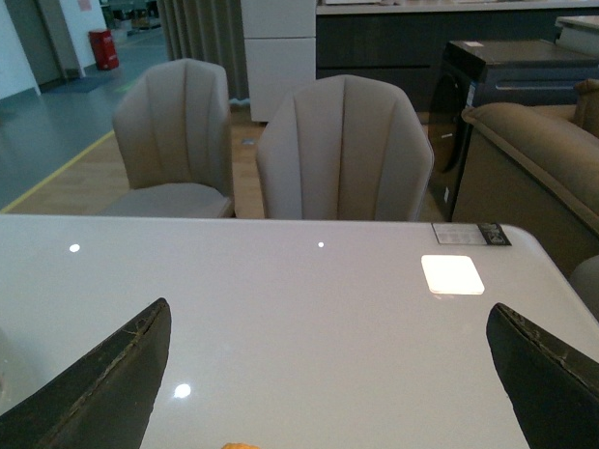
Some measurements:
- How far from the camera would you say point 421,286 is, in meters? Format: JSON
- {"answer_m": 0.645}
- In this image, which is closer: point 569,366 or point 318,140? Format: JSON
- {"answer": "point 569,366"}
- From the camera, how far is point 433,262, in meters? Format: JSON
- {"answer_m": 0.701}
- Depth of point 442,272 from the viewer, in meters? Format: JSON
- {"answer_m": 0.675}
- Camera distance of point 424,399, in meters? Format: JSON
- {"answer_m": 0.467}
